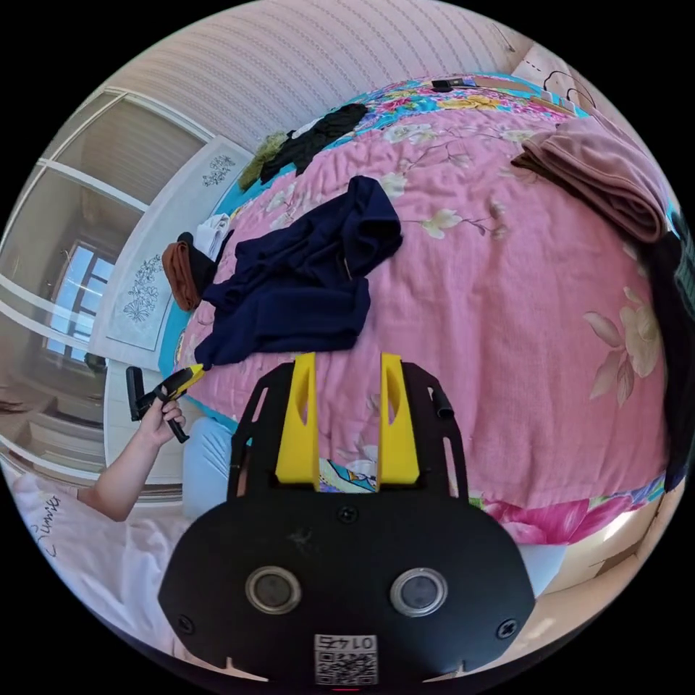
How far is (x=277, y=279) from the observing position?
0.337 metres

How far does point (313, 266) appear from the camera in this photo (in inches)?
10.88

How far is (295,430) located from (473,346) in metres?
0.161

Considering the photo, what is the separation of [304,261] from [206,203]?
4.621 ft

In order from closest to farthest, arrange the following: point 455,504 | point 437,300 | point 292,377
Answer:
point 455,504, point 292,377, point 437,300

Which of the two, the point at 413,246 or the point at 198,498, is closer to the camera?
the point at 413,246

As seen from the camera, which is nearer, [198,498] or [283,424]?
[283,424]

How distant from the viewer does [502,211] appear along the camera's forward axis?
15.3cm

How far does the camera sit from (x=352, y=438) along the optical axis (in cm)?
20.3

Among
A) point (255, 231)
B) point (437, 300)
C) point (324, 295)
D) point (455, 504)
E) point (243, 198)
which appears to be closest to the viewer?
point (455, 504)

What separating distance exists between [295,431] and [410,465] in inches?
1.72

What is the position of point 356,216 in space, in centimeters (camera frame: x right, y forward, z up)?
(1.4, 24.7, 19.5)

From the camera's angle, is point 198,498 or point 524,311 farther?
point 198,498

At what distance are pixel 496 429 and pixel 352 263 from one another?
226 mm

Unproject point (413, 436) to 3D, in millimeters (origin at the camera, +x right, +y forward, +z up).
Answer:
(25, 71, -31)

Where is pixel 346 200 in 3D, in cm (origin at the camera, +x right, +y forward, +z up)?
(-0.1, 26.3, 24.1)

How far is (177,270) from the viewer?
0.501 m

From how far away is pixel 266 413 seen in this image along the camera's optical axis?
7.9cm

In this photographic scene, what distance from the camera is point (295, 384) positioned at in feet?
0.303

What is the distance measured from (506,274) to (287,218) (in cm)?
47.2

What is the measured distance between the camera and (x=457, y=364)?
0.525 ft

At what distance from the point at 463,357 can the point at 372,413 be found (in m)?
0.101

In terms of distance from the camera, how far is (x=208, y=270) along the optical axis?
55.1cm
